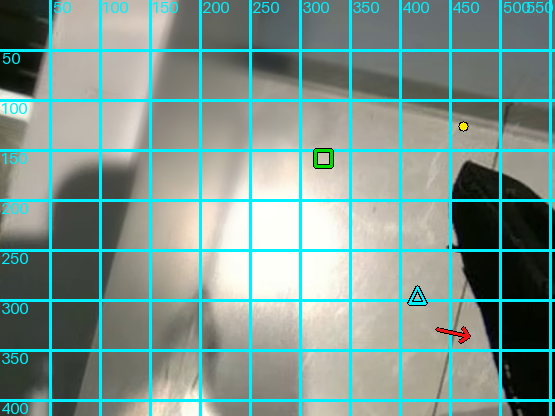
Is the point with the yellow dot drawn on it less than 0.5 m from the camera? Nope.
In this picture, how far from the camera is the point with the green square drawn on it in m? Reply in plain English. The camera is 0.912 m from the point with the green square drawn on it.
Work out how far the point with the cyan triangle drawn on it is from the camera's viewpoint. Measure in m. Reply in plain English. 0.914 m or so.
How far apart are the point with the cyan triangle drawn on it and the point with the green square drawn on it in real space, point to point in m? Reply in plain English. Estimated: 0.193 m.
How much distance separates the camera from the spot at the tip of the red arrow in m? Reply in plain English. That's 0.887 m.
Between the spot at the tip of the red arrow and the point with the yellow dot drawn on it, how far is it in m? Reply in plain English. 0.238 m
